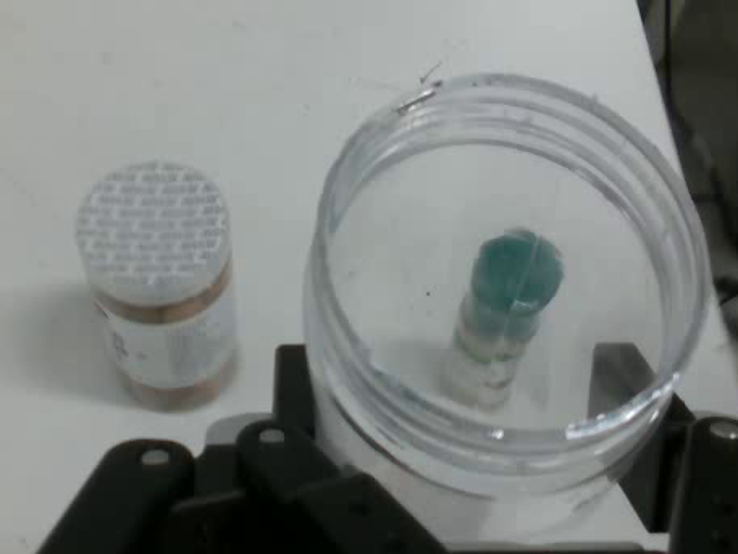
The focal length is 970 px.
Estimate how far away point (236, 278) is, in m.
0.53
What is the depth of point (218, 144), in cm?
57.5
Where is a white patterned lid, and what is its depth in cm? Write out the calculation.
Position in the image: (152, 223)
Opposite edges: (76, 238), (228, 229)
Size in the image = √((228 - 76)² + (238 - 229)²) = 152 px
Physical size ≈ 6.1 cm
Depth = focal length × physical size / size in the image = 970 × 6.1 / 152 = 38.9 cm
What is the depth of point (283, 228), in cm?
54.5
